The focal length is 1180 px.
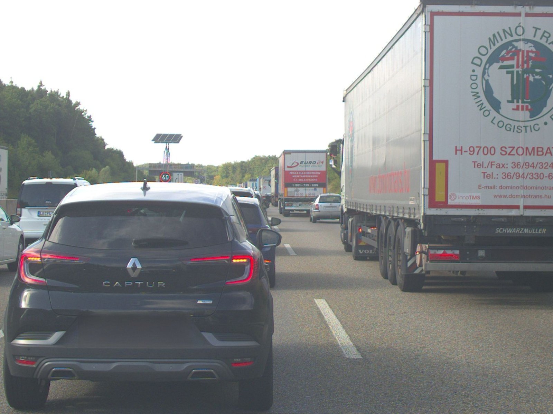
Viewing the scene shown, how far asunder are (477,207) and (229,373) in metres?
8.26

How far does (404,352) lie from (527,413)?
3.07 m

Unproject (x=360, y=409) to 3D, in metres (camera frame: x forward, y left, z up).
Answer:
(8.21, -0.58, -1.40)

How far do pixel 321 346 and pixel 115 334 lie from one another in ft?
14.8

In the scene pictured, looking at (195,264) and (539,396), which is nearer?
(195,264)

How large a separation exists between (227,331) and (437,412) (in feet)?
5.97

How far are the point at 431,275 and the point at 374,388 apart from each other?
27.3ft

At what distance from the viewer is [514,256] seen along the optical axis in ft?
49.7

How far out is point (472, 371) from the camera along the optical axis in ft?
33.0

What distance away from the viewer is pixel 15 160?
7083 cm

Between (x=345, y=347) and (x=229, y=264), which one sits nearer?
(x=229, y=264)

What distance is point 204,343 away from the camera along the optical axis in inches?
285

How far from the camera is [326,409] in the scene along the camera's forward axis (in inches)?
325

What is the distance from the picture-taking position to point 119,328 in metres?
7.31

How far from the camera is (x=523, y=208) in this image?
48.9 ft

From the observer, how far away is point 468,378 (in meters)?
9.73

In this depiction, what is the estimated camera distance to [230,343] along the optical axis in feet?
23.9

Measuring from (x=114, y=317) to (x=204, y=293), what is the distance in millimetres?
567

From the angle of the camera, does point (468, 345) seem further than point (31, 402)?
Yes

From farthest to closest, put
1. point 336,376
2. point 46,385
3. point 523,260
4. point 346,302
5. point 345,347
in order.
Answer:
point 346,302, point 523,260, point 345,347, point 336,376, point 46,385

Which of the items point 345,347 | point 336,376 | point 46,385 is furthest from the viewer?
point 345,347

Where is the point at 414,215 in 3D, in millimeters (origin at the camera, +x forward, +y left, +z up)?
(16683, -1937, -123)

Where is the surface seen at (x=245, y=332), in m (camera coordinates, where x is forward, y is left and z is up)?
(7.40, 0.20, -0.78)
